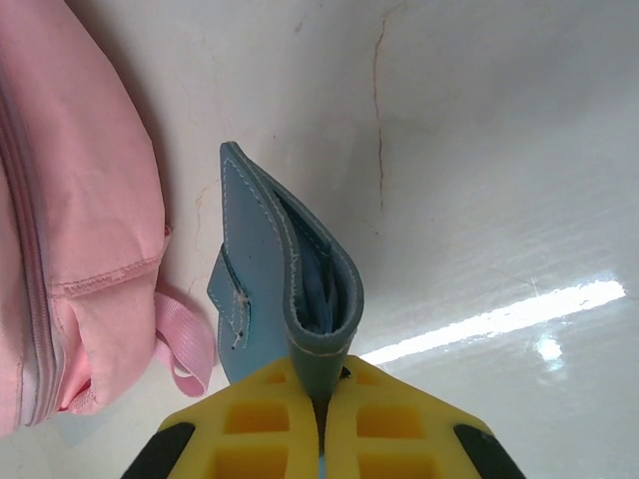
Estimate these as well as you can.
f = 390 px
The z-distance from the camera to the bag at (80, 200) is 18.0 centimeters.
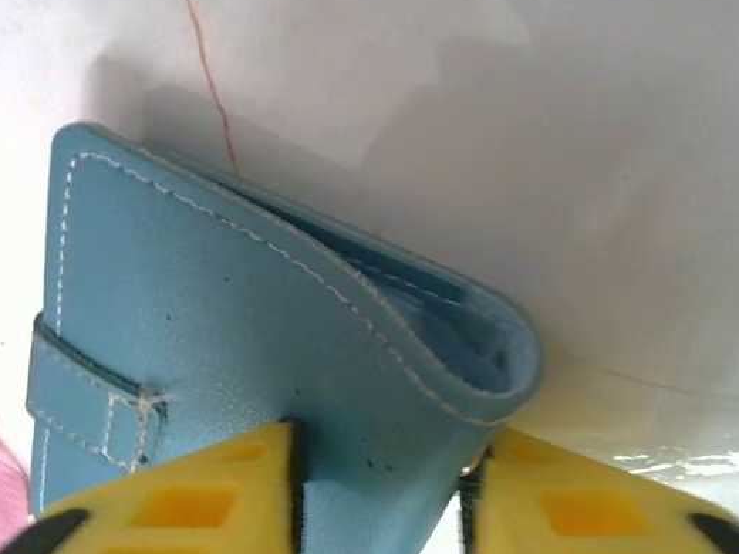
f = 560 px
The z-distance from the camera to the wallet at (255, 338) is 8.1 centimeters.
